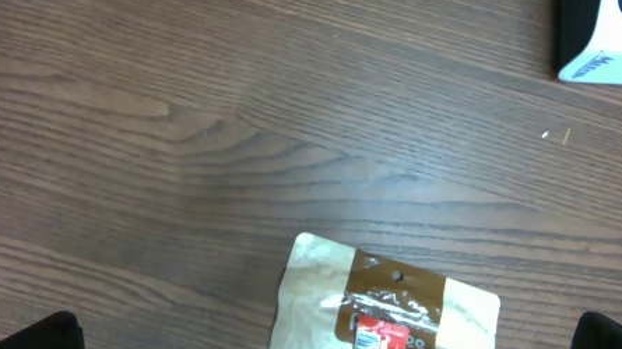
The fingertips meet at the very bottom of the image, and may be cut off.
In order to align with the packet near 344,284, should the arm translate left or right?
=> right
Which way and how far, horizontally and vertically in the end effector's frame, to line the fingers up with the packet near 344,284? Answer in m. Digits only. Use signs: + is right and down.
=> (0.018, 0.137)
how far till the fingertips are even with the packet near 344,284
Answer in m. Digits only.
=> 0.188
